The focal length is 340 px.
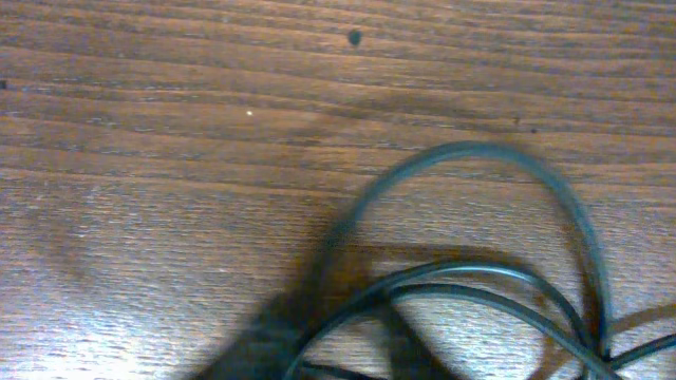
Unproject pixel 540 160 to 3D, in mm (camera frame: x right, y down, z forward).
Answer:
(60, -9, 102)

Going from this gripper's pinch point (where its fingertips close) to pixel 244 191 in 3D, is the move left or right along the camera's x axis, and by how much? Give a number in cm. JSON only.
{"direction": "left", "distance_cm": 2.6}

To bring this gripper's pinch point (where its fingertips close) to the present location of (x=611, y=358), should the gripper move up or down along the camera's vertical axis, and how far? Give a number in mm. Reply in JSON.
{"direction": "down", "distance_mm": 20}

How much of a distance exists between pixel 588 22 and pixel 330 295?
0.111m

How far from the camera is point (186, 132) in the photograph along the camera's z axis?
9.6 centimetres

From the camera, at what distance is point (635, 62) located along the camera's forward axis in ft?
0.333

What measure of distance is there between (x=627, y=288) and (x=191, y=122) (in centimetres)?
14.2

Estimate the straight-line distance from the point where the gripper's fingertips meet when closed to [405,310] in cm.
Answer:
2.3

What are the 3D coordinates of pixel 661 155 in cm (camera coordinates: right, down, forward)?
(9.9, -1.1, 10.4)

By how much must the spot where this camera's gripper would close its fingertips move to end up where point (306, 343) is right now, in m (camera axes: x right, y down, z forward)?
(-0.008, 0.011, 0.005)

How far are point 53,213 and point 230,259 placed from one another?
5.1 centimetres

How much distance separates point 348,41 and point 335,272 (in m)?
0.067

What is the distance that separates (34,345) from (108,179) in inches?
2.09

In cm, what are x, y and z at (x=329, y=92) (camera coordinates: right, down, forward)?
(-0.3, -2.8, 9.7)

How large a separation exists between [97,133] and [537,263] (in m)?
0.134

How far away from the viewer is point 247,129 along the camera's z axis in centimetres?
9.7

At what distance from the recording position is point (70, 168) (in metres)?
0.095

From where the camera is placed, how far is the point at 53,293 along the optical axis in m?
0.097

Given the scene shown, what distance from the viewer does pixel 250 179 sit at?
9.8cm

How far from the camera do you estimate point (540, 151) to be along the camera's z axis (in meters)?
0.102

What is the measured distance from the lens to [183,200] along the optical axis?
0.320ft

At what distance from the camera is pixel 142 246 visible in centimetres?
9.8
